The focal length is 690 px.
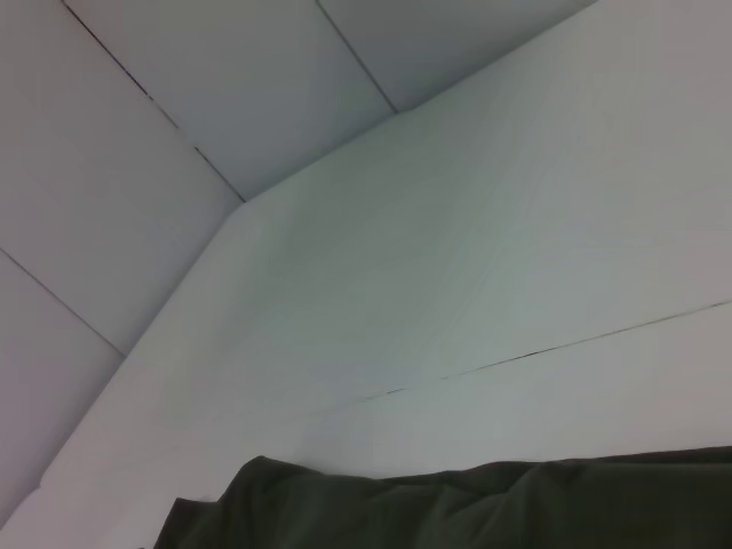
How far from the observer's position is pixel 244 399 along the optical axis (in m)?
0.660

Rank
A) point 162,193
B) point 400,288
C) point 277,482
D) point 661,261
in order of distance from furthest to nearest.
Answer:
point 162,193, point 400,288, point 277,482, point 661,261

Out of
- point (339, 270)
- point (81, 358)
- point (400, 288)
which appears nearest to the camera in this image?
point (400, 288)

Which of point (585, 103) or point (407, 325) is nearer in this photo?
point (407, 325)

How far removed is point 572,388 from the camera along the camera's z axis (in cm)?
38.9

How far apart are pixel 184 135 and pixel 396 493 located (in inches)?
37.77

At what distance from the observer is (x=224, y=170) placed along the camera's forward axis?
4.123 ft

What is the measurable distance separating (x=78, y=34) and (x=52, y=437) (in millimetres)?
631

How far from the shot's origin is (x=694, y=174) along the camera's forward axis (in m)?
0.465

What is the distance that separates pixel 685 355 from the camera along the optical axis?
0.355 m

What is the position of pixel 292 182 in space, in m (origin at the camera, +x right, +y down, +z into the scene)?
(-0.135, -0.162, 1.168)

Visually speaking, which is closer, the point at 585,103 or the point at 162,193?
the point at 585,103

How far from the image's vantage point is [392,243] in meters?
0.704

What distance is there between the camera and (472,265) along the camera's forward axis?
564 millimetres

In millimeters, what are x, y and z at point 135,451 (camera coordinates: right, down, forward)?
(-251, 184, 741)

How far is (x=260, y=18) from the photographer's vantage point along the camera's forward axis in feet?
3.326

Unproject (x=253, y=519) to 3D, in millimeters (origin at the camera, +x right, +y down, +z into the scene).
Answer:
(-85, 173, 500)

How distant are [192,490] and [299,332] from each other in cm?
17.8

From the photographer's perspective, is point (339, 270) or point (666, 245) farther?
point (339, 270)

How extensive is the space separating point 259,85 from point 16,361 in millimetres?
537

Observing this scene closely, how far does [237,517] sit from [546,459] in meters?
0.256

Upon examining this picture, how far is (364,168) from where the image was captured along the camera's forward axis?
96.2 centimetres

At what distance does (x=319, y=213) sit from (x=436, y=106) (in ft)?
0.712
